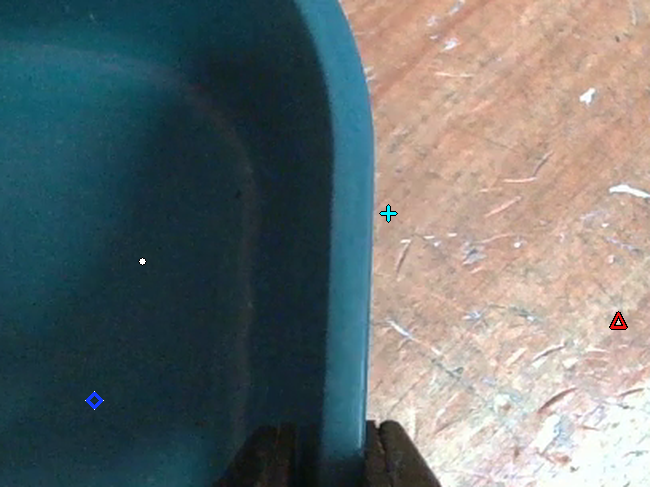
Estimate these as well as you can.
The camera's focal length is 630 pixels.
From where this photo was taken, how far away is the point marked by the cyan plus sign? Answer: 148 mm
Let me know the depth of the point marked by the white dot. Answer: 136 mm
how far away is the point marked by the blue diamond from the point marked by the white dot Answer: 31 mm
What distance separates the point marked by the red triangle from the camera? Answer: 151 mm
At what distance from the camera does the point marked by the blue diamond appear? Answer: 132 mm
